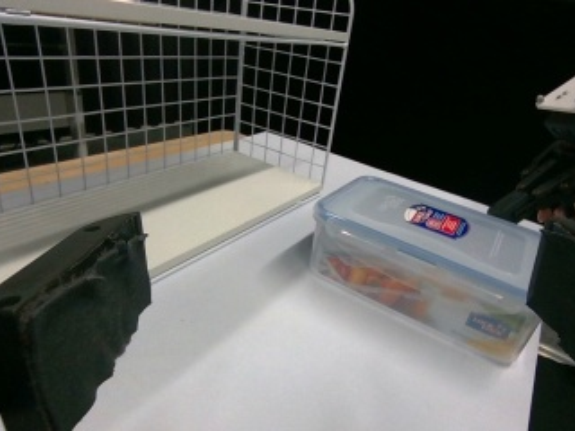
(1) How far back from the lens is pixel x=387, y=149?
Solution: Close to 33.0 in.
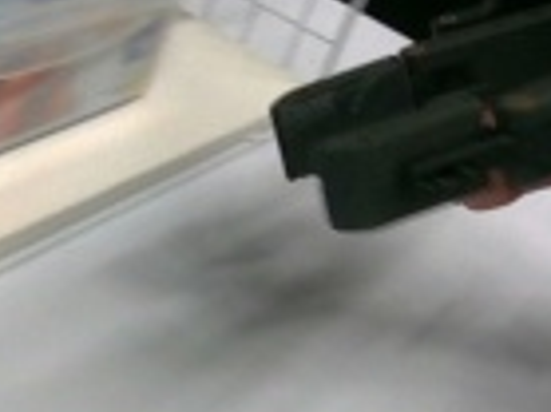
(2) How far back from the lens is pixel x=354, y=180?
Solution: Close to 8.1 in.
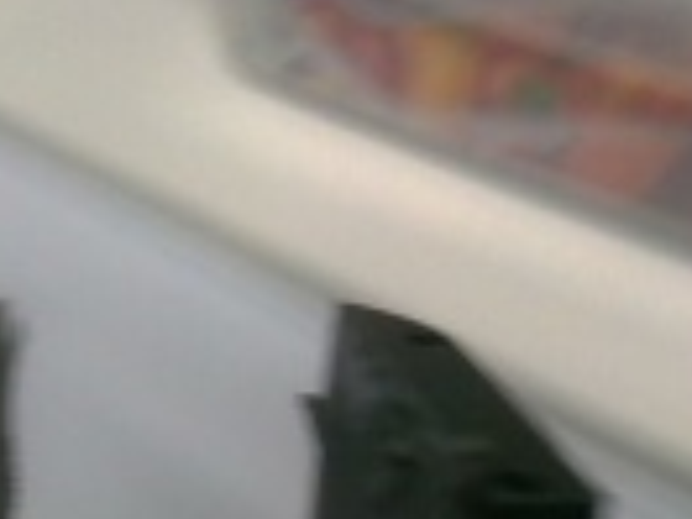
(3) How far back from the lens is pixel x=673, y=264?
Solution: Close to 7.7 in.
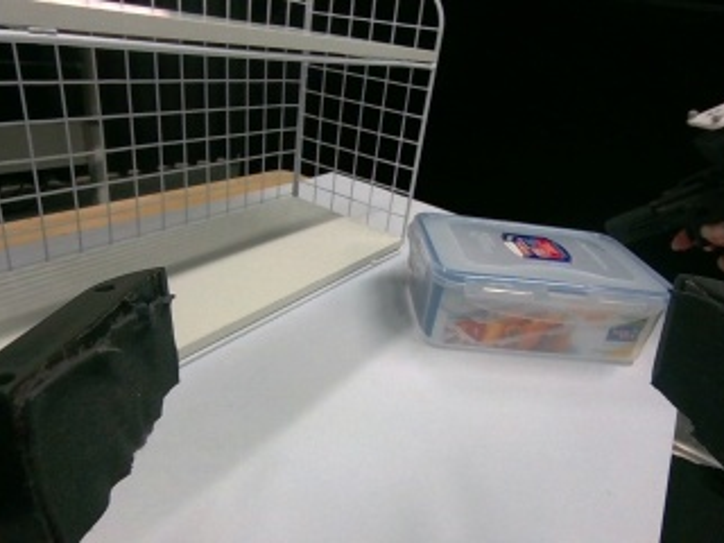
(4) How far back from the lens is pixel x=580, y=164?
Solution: Close to 29.7 in.
